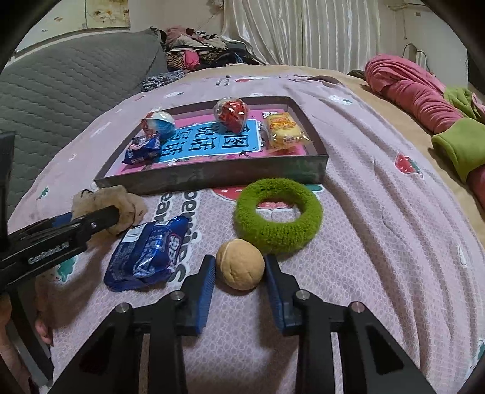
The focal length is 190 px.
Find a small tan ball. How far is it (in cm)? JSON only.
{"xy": [239, 263], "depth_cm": 10.4}
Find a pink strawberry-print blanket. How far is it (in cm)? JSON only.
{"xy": [394, 245], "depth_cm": 11.8}
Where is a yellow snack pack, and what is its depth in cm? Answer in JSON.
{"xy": [285, 134], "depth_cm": 20.9}
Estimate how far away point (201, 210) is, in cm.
18.0
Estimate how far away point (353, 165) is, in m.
0.199
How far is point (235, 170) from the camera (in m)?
0.191
